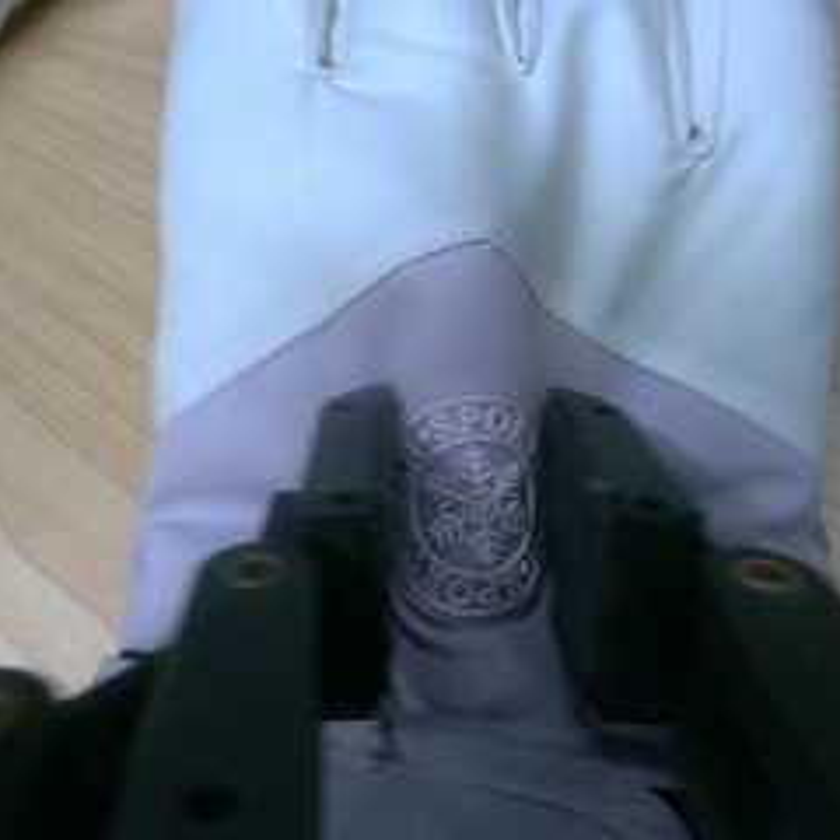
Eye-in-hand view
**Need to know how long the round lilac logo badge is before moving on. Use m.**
About 0.026m, I think.

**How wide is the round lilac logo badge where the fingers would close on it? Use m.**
Just about 0.015m.

